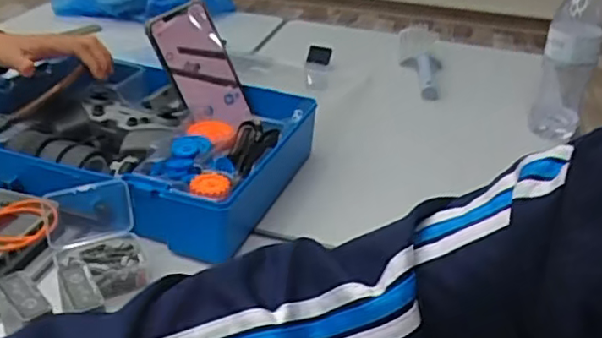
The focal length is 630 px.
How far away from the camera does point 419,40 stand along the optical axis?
109.4 cm

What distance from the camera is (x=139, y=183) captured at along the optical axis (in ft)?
1.883

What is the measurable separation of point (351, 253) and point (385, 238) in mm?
21

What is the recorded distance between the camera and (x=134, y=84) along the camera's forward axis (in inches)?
30.94

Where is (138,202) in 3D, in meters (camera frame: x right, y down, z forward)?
(-0.155, 0.032, 0.592)

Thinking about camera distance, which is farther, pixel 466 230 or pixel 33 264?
pixel 33 264

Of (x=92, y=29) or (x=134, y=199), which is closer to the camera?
(x=134, y=199)

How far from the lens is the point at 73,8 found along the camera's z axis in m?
1.206

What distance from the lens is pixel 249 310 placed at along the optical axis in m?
0.325

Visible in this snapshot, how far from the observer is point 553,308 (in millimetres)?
281

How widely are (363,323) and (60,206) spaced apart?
0.382 meters

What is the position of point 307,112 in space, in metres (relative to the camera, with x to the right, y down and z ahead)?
(0.007, -0.064, 0.719)

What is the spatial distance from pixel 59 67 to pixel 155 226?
284 mm

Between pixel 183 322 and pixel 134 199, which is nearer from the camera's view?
pixel 183 322

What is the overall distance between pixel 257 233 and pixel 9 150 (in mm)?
257

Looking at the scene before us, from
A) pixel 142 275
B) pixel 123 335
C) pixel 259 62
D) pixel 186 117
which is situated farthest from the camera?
pixel 259 62

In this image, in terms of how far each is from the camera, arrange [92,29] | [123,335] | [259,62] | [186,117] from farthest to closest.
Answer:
[92,29]
[259,62]
[186,117]
[123,335]

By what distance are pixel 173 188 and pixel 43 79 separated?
316 millimetres

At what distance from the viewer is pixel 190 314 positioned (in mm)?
326

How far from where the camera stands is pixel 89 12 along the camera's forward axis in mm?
1198

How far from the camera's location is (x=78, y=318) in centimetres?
31.6

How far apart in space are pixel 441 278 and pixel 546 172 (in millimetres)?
72

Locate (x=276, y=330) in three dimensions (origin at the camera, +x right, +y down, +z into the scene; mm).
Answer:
(-13, 83, 321)
